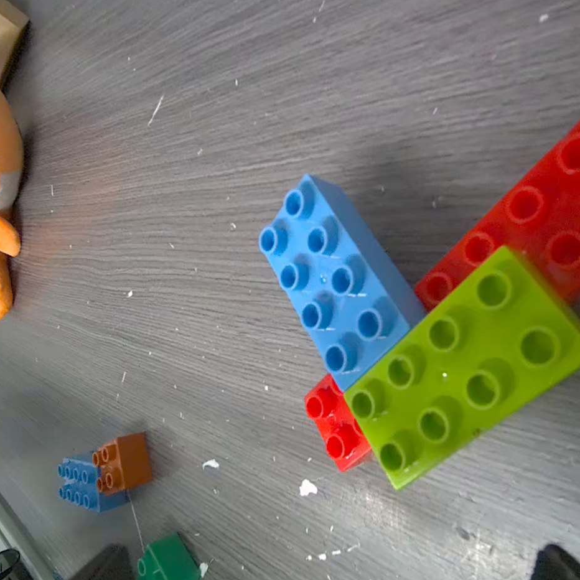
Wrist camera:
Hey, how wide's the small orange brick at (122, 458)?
approximately 0.036 metres
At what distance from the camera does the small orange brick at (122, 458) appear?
approximately 0.280 metres
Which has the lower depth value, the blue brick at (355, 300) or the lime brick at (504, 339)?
the lime brick
